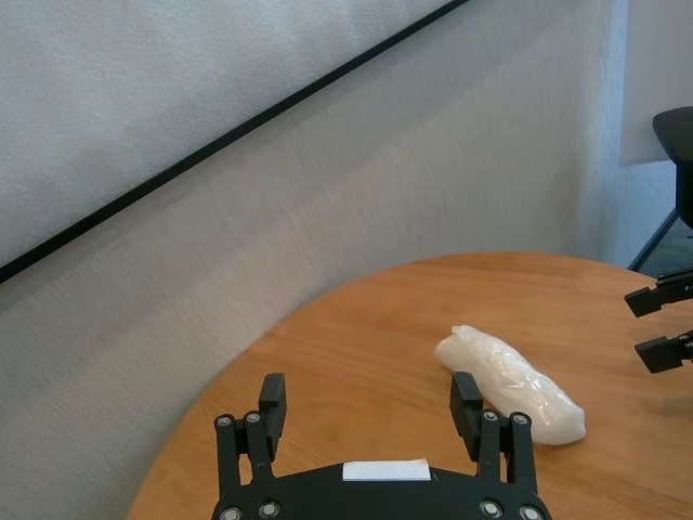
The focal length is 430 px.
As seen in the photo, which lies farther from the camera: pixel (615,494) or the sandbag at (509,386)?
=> The sandbag at (509,386)
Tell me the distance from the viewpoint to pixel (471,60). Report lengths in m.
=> 0.682m
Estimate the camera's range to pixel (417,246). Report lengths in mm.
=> 718mm
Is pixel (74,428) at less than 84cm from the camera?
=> Yes
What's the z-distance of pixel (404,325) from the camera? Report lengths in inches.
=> 19.2in
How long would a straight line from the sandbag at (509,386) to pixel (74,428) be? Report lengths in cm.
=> 44.7cm
